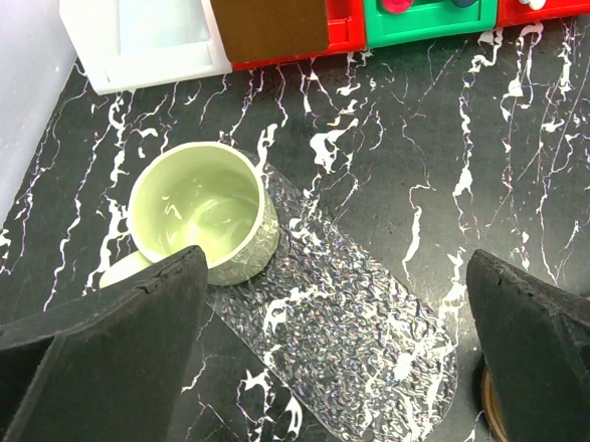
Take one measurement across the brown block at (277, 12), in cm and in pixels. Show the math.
True size ≈ 7.7 cm
Edges: (216, 21), (325, 5)
Size in the image = sqrt((325 - 216)^2 + (21 - 5)^2) = 110 px
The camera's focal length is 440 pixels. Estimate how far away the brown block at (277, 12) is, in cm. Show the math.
Depth = focal length * true size / size in the image = 440 * 7.7 / 110 = 30.8 cm
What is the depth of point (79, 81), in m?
0.410
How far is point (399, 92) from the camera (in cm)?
40.5
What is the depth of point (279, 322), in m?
0.341
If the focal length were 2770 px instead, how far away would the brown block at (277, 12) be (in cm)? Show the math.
Depth = focal length * true size / size in the image = 2770 * 7.7 / 110 = 193.9 cm
